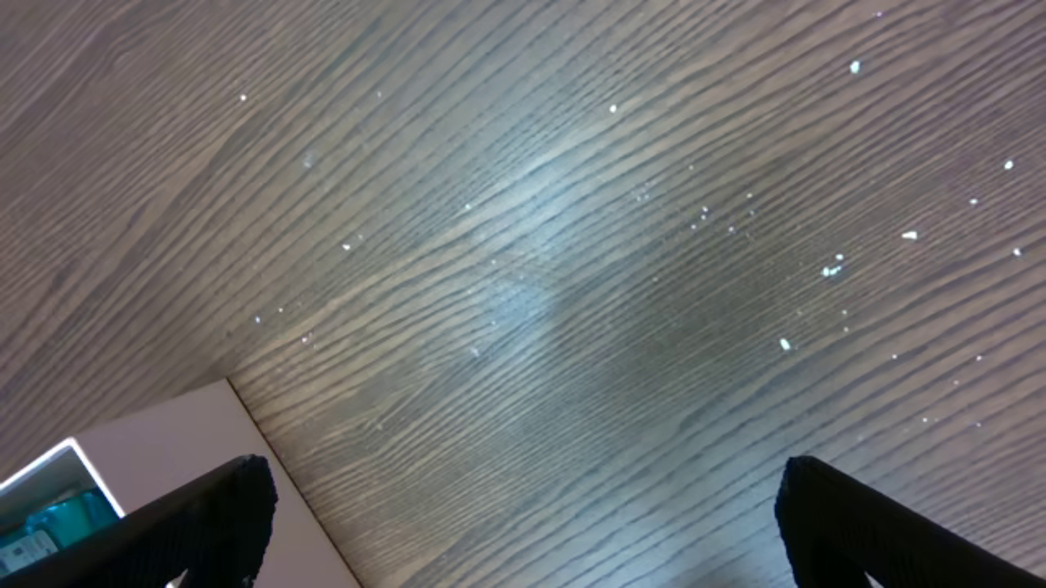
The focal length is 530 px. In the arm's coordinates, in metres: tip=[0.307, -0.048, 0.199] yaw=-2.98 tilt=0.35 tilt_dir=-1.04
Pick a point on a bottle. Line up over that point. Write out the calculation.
Bottle: pixel (71, 520)
Going straight down, the gripper lands at: (567, 315)
Offset right in the picture ≈ -0.308 m
Offset up in the picture ≈ -0.136 m
Picture right, in the arm's axes = (cos(yaw), sin(yaw)) = (cos(-2.98), sin(-2.98)) = (-0.987, -0.161)
Picture up, in the arm's axes = (-sin(yaw), cos(yaw)) = (0.161, -0.987)
Move = offset right * picture right + offset up * picture up = -0.308 * (-0.987, -0.161) + (-0.136) * (0.161, -0.987) = (0.282, 0.184) m
Goal = tip + move = (0.307, -0.048) + (0.282, 0.184) = (0.589, 0.136) m
Distance to move = sqrt(0.282^2 + 0.184^2) = 0.337 m
Lined up to begin with (within 0.02 m)? 0.337 >= 0.02, so no
